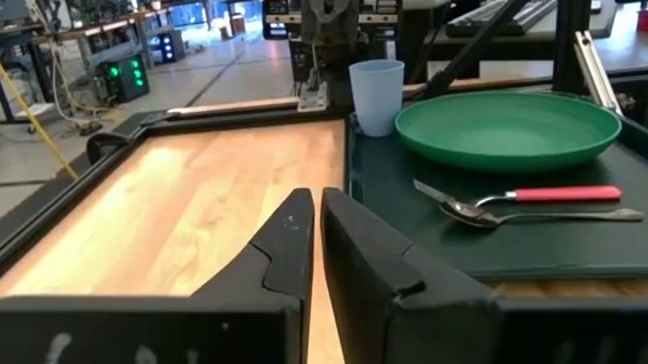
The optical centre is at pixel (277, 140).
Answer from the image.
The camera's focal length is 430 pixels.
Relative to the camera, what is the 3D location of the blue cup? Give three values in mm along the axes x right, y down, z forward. [145, -95, 620]
